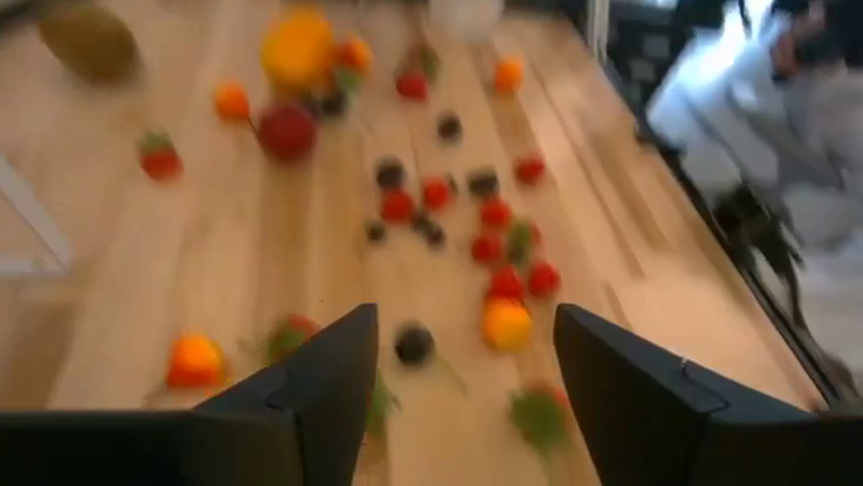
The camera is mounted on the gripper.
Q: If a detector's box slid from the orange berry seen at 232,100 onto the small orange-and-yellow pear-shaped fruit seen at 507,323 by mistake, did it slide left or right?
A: Right.
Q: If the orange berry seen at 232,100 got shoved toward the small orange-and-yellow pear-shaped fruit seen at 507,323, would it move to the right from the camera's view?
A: Yes.
